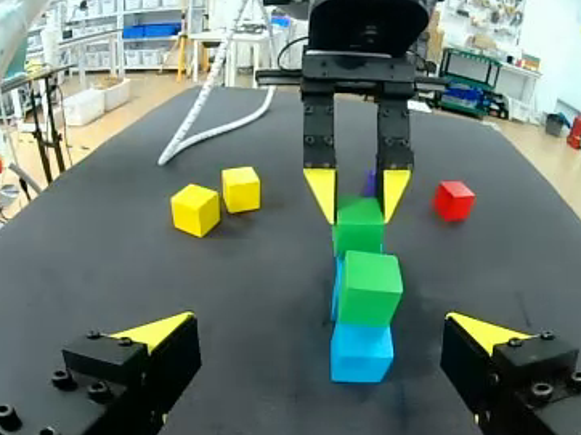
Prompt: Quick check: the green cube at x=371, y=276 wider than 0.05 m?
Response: no

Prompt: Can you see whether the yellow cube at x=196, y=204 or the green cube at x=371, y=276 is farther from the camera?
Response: the yellow cube

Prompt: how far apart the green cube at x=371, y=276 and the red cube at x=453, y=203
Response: 0.192 m

